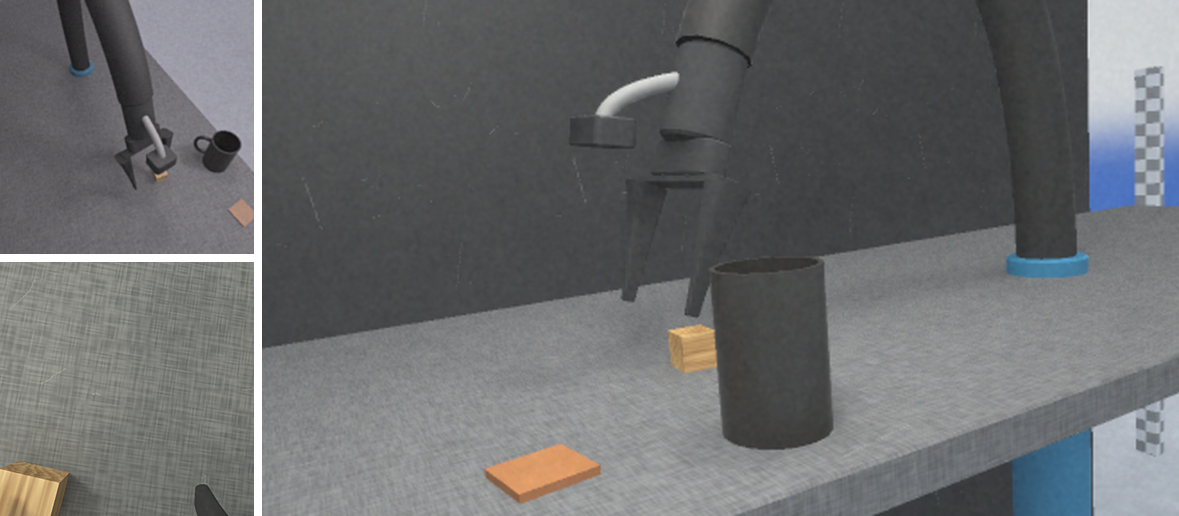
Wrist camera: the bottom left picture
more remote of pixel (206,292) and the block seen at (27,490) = Pixel (206,292).
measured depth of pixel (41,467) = 17.0 cm.
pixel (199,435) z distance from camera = 17.5 cm.
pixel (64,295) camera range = 18.3 cm.
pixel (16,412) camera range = 17.5 cm.
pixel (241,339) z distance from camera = 18.2 cm.
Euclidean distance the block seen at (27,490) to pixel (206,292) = 15.1 cm.
